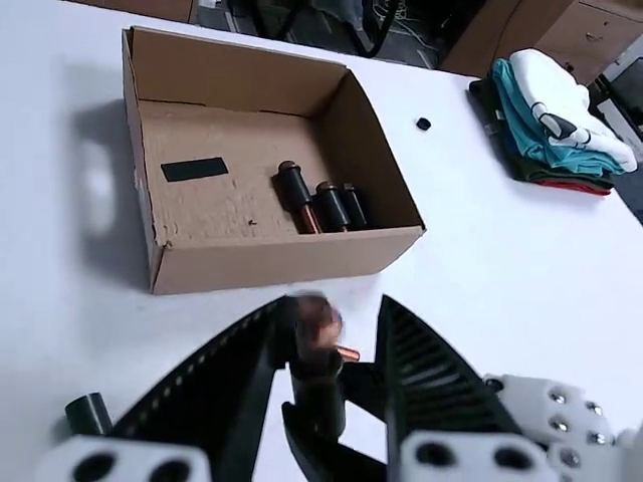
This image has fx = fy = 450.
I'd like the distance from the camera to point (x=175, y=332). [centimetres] Looks like 29.1 cm.
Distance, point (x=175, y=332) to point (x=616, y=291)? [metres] Around 0.470 m.
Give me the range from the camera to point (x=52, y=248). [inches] Maybe 11.4 in.
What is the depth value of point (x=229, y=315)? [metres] Point (x=229, y=315) sits about 0.312 m away.
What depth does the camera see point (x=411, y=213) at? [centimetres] I'd say 35.3 cm.
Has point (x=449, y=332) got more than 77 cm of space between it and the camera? No
